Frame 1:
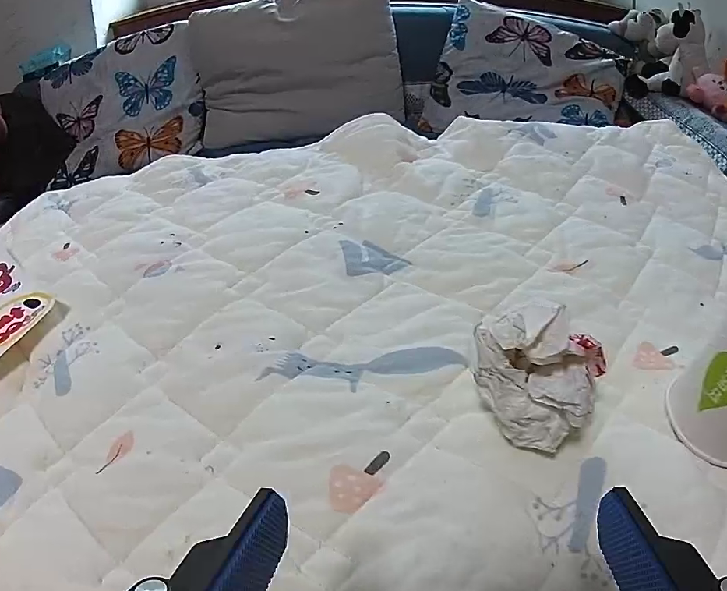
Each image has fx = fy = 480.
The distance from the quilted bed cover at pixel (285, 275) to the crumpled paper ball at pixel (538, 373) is seventeen centimetres.
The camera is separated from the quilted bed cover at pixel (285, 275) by thirty centimetres.
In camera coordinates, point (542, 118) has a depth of one hundred twenty-six centimetres.
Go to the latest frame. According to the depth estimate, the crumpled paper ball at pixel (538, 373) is eighteen centimetres from the camera.
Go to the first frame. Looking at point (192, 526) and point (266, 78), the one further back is point (266, 78).
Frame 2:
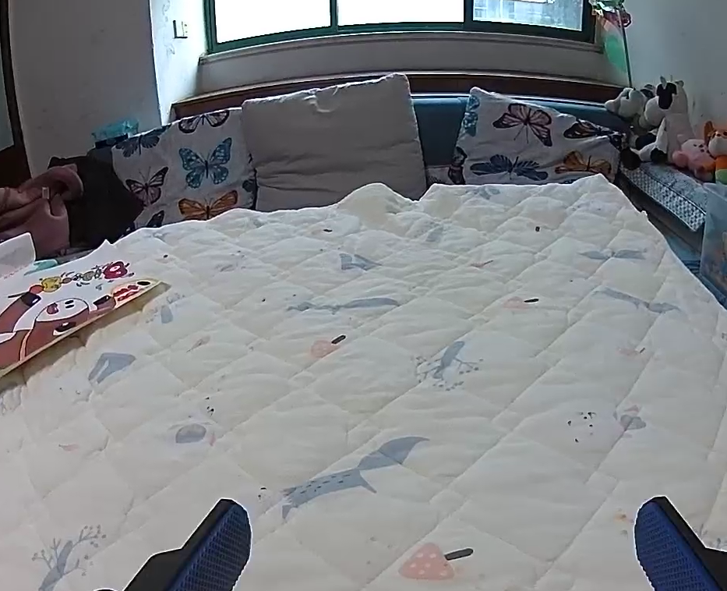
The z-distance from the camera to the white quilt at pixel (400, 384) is thirty-four centimetres.
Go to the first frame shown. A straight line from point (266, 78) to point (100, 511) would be one hundred thirty-three centimetres long.
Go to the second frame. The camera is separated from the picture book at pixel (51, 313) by forty-eight centimetres.
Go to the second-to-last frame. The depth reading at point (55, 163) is one hundred twenty-five centimetres.
